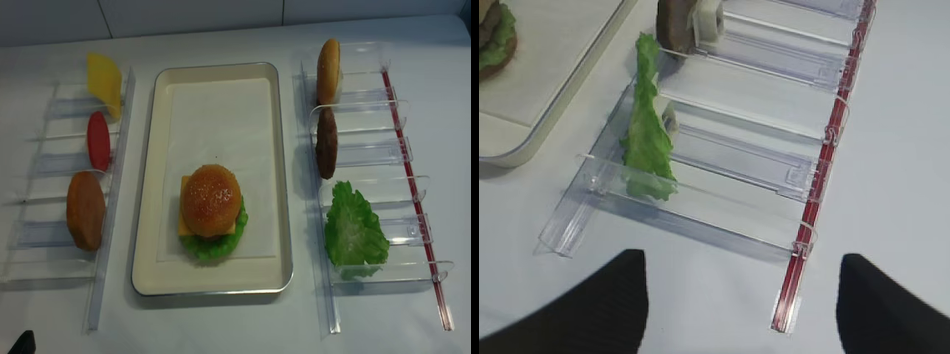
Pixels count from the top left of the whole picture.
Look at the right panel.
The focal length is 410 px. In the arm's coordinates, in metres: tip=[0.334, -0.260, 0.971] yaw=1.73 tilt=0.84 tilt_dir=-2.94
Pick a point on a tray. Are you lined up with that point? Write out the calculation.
Tray: at (555, 83)
Where the gripper would land, going straight down: (756, 337)
Offset right in the image ≈ -0.178 m
Offset up in the image ≈ 0.212 m
Image right, in the arm's axes = (cos(yaw), sin(yaw)) = (cos(1.73), sin(1.73)) = (-0.159, 0.987)
Image up, in the arm's axes = (-sin(yaw), cos(yaw)) = (-0.987, -0.159)
Move = offset right × image right + offset up × image up = -0.178 × (-0.159, 0.987) + 0.212 × (-0.987, -0.159) = (-0.181, -0.209) m
Target = tip + move = (0.334, -0.260) + (-0.181, -0.209) = (0.153, -0.469) m
Distance to move = √((-0.181)² + (-0.209)²) = 0.276 m
Lined up (within 0.02 m)? 0.276 ≥ 0.02, so no
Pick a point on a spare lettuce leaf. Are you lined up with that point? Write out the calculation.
Spare lettuce leaf: at (648, 126)
Where the gripper would land, going straight down: (756, 337)
Offset right in the image ≈ -0.067 m
Offset up in the image ≈ 0.118 m
Image right, in the arm's axes = (cos(yaw), sin(yaw)) = (cos(1.73), sin(1.73)) = (-0.159, 0.987)
Image up, in the arm's axes = (-sin(yaw), cos(yaw)) = (-0.987, -0.159)
Move = offset right × image right + offset up × image up = -0.067 × (-0.159, 0.987) + 0.118 × (-0.987, -0.159) = (-0.106, -0.085) m
Target = tip + move = (0.334, -0.260) + (-0.106, -0.085) = (0.228, -0.345) m
Distance to move = √((-0.106)² + (-0.085)²) = 0.136 m
Lined up (within 0.02 m)? 0.136 ≥ 0.02, so no
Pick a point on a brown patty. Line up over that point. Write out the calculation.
Brown patty: at (673, 23)
Where the gripper would land, going straight down: (756, 337)
Offset right in the image ≈ -0.064 m
Offset up in the image ≈ 0.227 m
Image right, in the arm's axes = (cos(yaw), sin(yaw)) = (cos(1.73), sin(1.73)) = (-0.159, 0.987)
Image up, in the arm's axes = (-sin(yaw), cos(yaw)) = (-0.987, -0.159)
Move = offset right × image right + offset up × image up = -0.064 × (-0.159, 0.987) + 0.227 × (-0.987, -0.159) = (-0.214, -0.099) m
Target = tip + move = (0.334, -0.260) + (-0.214, -0.099) = (0.120, -0.359) m
Distance to move = √((-0.214)² + (-0.099)²) = 0.236 m
Lined up before moving (within 0.02 m)? 0.236 ≥ 0.02, so no
